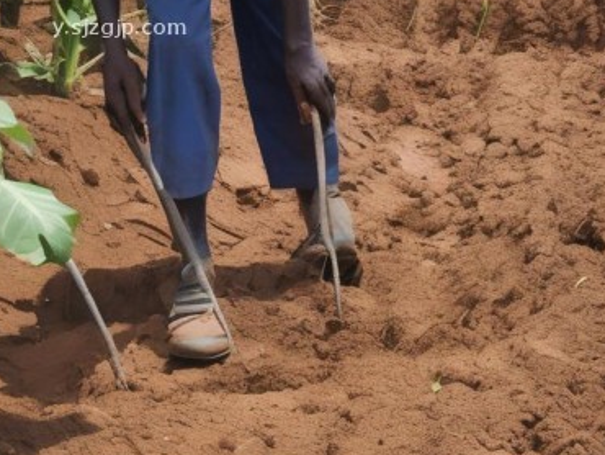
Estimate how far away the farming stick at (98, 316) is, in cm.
333.0
